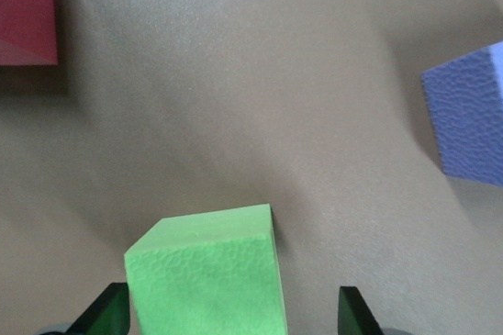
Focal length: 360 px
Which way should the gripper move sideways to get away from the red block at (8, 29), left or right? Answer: right
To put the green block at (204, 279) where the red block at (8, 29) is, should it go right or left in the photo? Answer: left
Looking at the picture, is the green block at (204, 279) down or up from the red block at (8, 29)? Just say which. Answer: down
